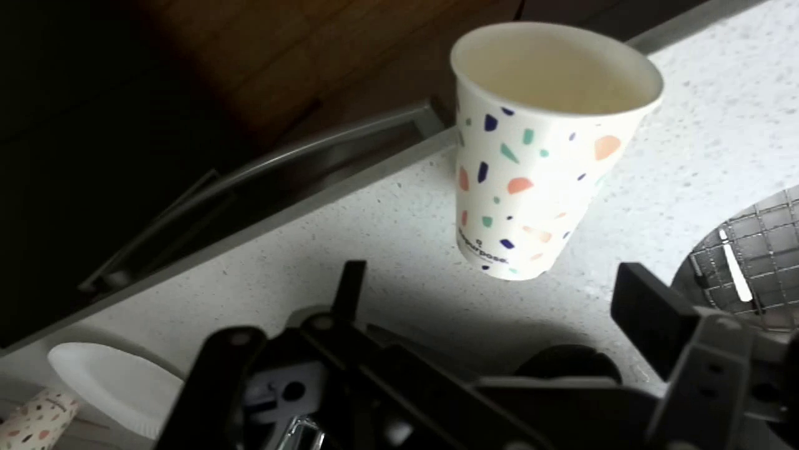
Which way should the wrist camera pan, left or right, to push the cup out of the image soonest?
left
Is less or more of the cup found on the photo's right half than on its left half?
more
